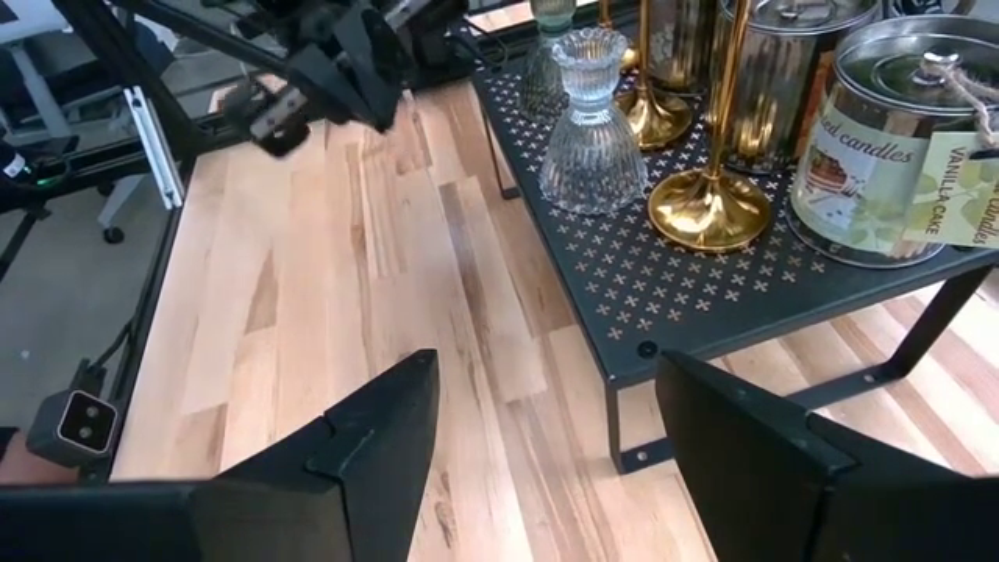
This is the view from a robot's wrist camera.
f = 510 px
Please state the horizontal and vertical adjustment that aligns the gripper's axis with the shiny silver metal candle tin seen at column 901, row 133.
Right: 14.7cm and up: 4.1cm.
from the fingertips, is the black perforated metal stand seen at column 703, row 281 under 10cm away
No.
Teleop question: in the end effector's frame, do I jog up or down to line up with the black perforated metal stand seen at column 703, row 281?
Down.
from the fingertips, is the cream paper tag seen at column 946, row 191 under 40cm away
Yes.
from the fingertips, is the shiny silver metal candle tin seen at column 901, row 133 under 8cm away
No.
